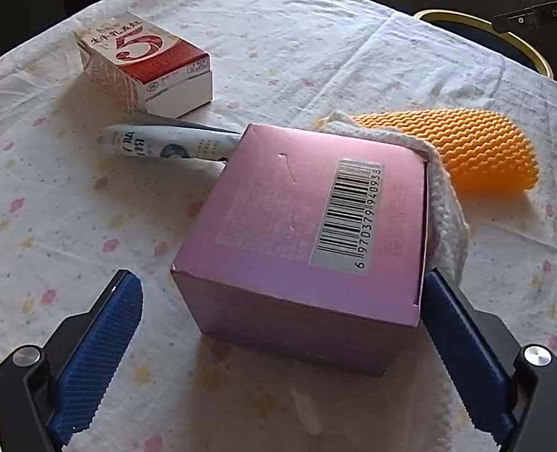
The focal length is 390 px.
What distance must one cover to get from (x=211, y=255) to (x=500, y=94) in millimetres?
312

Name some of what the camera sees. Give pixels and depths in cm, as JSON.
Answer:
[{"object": "white paper towel", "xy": [448, 229], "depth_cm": 13.3}, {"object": "tube", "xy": [168, 142], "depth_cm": 19.4}, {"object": "pink box", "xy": [311, 245], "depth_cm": 12.3}]

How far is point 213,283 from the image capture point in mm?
118

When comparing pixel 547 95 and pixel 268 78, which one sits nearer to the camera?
pixel 268 78

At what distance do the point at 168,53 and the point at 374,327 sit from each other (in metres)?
0.20

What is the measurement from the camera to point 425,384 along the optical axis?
0.500 feet

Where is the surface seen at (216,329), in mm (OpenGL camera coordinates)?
(-24, -41, -148)

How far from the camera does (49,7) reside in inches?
43.04

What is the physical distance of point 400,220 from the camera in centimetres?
12.7

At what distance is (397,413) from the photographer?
145mm

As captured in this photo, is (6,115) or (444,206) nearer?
(444,206)

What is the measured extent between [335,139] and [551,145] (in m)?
0.23

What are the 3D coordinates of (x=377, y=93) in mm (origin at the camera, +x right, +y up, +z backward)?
(75, 99, -277)

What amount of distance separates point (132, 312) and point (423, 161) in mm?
118

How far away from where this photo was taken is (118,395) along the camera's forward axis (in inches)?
5.48

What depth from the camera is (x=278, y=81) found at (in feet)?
0.90

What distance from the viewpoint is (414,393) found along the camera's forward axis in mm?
150

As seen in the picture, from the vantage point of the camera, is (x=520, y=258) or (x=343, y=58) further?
(x=343, y=58)
